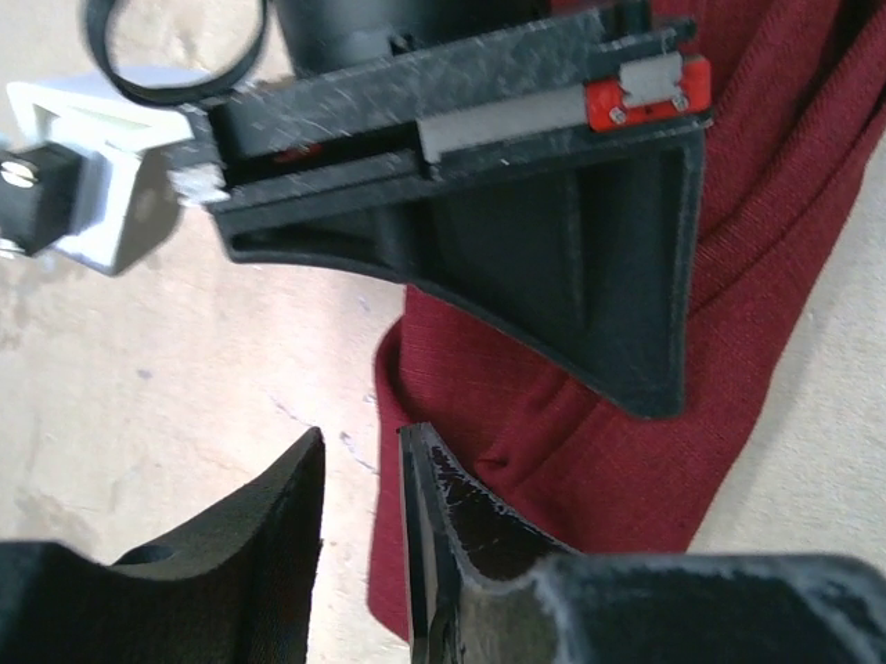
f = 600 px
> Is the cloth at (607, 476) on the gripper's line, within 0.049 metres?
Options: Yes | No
No
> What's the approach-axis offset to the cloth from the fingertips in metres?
0.006 metres
